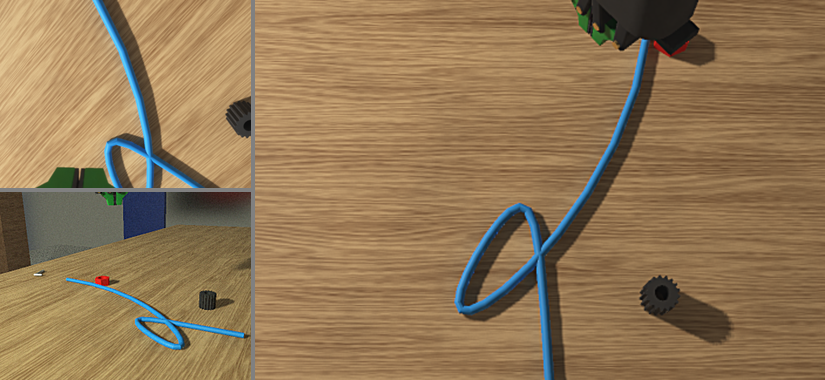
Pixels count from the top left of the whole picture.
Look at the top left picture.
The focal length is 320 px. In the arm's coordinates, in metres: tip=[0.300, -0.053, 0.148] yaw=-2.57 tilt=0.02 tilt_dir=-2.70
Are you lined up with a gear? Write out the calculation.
Gear: pixel (242, 115)
Where the gripper would land: (92, 65)
Error right in the image: about 0.125 m
Error up in the image: about -0.034 m
Image right, in the arm's axes = (cos(yaw), sin(yaw)) = (cos(-2.57), sin(-2.57)) = (-0.841, -0.541)
Image up, in the arm's axes = (-sin(yaw), cos(yaw)) = (0.541, -0.841)
Move = error right * image right + error up * image up = 0.125 * (-0.841, -0.541) + (-0.034) * (0.541, -0.841) = (-0.124, -0.039) m
Goal = tip + move = (0.300, -0.053) + (-0.124, -0.039) = (0.176, -0.092) m
Length of the move = sqrt((-0.124)^2 + (-0.039)^2) = 0.130 m
Lined up (within 0.02 m)? 0.130 >= 0.02, so no
